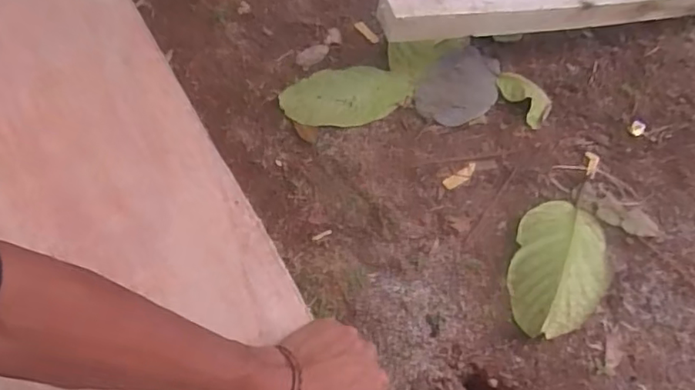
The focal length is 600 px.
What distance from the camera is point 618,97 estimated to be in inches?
33.39

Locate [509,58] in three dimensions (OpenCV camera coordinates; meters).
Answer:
(0.239, -0.202, 0.886)

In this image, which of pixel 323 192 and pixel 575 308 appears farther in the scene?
pixel 323 192

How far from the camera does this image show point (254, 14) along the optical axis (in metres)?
0.932

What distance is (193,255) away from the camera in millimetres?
564

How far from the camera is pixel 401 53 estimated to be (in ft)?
2.883

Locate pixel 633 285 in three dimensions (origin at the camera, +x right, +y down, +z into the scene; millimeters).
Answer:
(327, 104, 691)

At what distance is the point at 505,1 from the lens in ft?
2.533

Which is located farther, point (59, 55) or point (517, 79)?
point (517, 79)

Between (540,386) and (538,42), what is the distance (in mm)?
519

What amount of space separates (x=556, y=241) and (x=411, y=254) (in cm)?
16.5

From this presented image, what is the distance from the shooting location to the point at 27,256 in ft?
1.092

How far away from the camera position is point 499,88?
0.832 meters

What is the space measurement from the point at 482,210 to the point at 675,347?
0.251m

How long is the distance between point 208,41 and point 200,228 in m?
0.411

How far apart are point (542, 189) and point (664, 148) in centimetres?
19.2

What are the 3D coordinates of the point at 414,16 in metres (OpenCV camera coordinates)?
(0.082, -0.218, 0.728)

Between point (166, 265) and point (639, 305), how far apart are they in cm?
51.5

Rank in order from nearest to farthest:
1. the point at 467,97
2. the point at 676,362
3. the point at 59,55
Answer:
the point at 676,362 → the point at 59,55 → the point at 467,97

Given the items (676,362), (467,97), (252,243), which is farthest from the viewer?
(467,97)

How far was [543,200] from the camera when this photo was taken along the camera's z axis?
2.434 feet

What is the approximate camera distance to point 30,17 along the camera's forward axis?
0.749 meters

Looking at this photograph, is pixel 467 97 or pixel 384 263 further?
pixel 467 97
